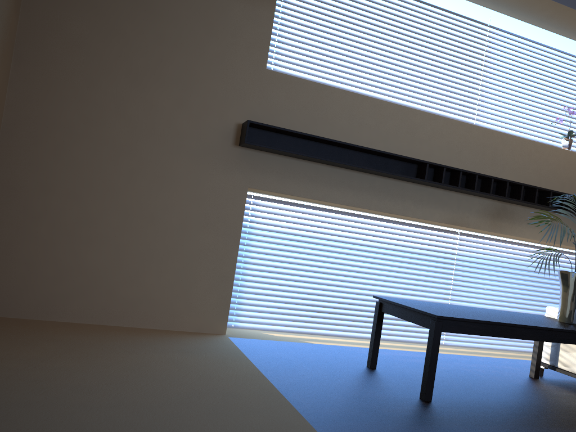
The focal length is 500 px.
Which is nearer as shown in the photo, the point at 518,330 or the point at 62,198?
the point at 518,330

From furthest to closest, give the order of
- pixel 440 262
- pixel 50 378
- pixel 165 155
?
1. pixel 440 262
2. pixel 165 155
3. pixel 50 378

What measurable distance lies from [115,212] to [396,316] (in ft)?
8.30

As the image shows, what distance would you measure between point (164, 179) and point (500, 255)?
418 cm

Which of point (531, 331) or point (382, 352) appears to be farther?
point (382, 352)

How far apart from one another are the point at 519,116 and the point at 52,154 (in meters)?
5.31

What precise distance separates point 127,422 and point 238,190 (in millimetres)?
2656

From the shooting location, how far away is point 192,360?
141 inches

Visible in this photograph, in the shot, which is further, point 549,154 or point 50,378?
point 549,154

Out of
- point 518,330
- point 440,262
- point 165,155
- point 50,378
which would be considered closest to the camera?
point 50,378

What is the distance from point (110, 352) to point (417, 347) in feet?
11.2

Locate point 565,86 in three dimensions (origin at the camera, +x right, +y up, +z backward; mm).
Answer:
(3574, 1842, -6433)

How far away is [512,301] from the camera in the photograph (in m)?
6.25

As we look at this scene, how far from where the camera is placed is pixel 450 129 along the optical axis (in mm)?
5442

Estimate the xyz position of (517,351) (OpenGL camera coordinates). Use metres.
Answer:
(2.89, -1.54, -6.28)

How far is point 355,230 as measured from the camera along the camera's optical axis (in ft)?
18.0

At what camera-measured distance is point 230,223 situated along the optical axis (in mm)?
4657

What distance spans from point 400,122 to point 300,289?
2.05 metres

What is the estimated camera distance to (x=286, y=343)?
4.66 meters

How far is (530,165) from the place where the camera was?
5831 millimetres

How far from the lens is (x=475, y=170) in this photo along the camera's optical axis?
5566mm

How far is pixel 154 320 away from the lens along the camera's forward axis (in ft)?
14.6

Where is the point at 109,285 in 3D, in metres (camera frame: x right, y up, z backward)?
(-1.54, -0.49, -4.32)
